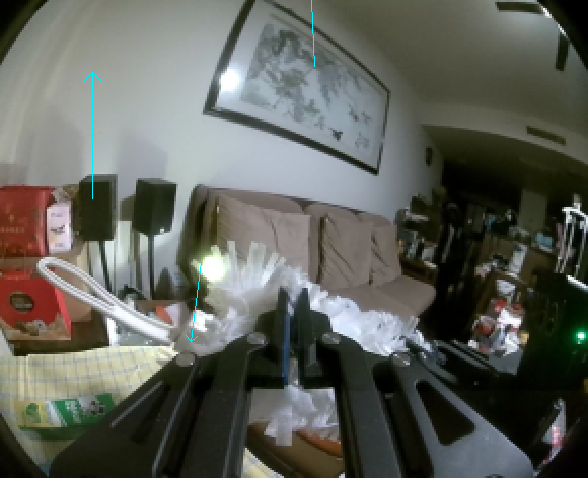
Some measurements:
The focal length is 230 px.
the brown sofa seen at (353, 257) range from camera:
1.47 metres.
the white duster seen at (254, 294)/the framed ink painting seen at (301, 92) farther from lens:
The framed ink painting.
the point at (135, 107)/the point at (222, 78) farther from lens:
The point at (222, 78).
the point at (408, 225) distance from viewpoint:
2.54 metres.
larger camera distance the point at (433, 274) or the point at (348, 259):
The point at (433, 274).
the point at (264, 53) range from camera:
1.02 metres.
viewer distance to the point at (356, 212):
1.86 metres.
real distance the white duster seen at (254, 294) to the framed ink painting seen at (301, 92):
1.51 metres.
